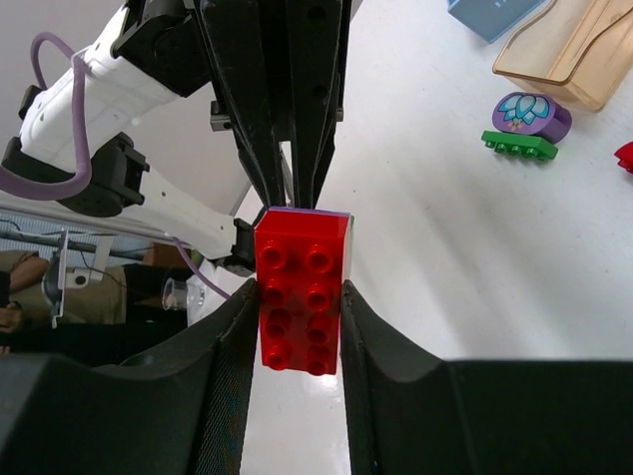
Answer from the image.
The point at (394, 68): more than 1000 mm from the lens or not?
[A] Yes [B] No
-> B
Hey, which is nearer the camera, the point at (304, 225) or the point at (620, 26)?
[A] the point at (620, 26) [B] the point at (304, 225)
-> B
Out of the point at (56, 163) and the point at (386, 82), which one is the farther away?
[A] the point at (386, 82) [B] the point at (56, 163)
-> A
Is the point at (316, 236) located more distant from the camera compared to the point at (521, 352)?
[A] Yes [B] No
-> B
